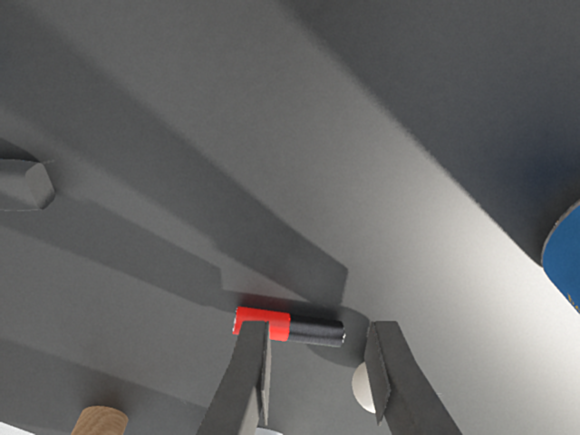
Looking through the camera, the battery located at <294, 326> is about 13.2 cm away.
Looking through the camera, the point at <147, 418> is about 19.3 cm away.
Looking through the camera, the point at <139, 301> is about 13.5 cm away.
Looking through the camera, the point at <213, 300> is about 13.5 cm away.
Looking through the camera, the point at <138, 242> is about 11.8 cm away.
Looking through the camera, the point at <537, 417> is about 19.3 cm away.
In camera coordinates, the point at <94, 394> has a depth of 17.8 cm.
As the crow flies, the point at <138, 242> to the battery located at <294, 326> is 6.6 cm.
